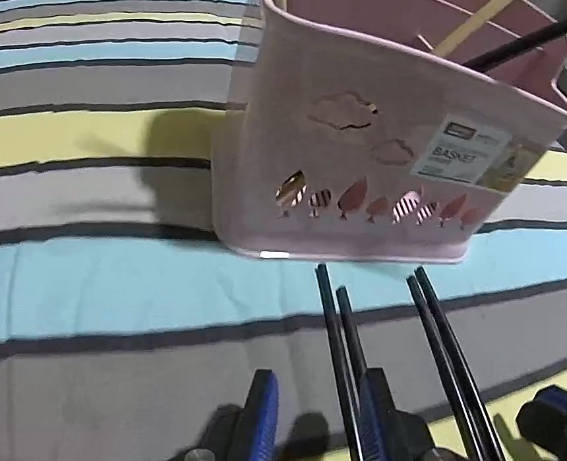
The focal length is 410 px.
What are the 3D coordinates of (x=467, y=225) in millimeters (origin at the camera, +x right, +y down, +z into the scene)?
(96, -4, 199)

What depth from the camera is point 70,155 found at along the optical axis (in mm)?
195

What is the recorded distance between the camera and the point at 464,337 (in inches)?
7.19

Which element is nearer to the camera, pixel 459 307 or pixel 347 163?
pixel 347 163

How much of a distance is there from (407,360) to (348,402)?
0.121 ft

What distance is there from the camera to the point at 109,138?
0.210m

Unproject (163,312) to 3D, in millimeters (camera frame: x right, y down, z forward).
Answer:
(-48, 32, 155)

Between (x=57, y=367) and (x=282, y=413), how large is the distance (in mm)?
88

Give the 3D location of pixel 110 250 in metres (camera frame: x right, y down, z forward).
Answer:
(-0.075, 0.007, 0.165)

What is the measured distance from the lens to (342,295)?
0.179 meters

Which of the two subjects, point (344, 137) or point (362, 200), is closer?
point (344, 137)

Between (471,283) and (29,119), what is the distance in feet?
0.905

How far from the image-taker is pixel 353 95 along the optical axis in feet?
0.426

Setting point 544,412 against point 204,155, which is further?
point 204,155

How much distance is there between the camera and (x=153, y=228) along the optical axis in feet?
0.586

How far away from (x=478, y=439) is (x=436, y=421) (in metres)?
0.024

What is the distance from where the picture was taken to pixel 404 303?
0.612 feet

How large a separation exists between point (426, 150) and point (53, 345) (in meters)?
0.164

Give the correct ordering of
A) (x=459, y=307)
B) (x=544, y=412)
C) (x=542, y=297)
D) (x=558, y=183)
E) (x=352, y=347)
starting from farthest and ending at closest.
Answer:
(x=558, y=183) → (x=542, y=297) → (x=459, y=307) → (x=352, y=347) → (x=544, y=412)

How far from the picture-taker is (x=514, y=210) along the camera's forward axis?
263 millimetres

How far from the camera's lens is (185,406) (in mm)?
133

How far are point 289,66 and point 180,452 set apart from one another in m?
0.133

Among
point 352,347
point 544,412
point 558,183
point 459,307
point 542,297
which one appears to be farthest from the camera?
point 558,183
